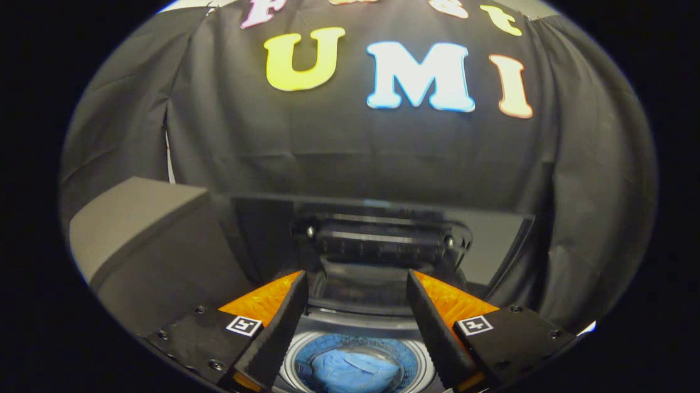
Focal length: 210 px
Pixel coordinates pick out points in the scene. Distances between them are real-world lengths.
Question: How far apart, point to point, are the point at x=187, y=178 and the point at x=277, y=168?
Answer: 44.6 cm

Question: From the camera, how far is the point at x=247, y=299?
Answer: 9.6 cm

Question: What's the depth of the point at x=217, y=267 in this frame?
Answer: 26.4 cm

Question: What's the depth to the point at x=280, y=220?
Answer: 81.2 cm

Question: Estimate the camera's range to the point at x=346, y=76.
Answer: 59.7 cm

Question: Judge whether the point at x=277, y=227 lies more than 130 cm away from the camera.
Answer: nope

